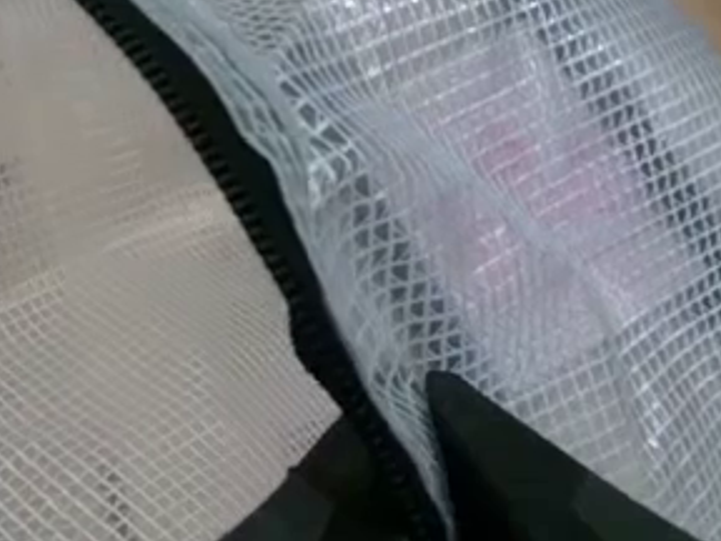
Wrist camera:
Measured from the camera, is point <717, 169> farther than point <474, 394>? yes
what depth is point <116, 381> at It's 21.9 cm away.
I want to know how far point <579, 474> is from the camera. Roughly 7.5 cm.
Order point <461, 417> and point <236, 331> by distance to the camera: which is closest? Point <461, 417>, I think.
What's the camera's distance to point <36, 211>? 23.1 cm or so.
